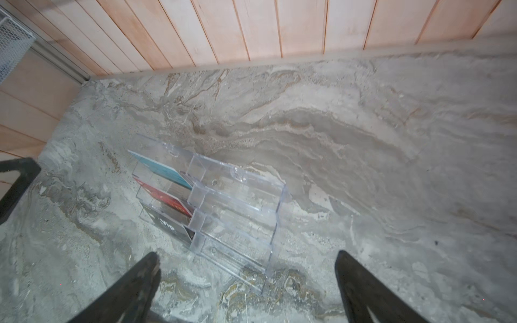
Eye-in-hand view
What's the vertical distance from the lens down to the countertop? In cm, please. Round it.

It's 24 cm up.

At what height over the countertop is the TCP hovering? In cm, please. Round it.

I'd estimate 14 cm.

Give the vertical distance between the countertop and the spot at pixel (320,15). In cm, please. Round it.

It's 4 cm up.

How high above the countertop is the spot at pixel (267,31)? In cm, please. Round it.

Its height is 3 cm.

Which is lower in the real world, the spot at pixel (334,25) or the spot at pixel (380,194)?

It's the spot at pixel (380,194).

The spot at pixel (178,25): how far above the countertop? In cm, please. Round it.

It's 7 cm up.

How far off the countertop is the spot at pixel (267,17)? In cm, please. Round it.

Its height is 5 cm.

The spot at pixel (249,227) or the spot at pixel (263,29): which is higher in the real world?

It's the spot at pixel (263,29).

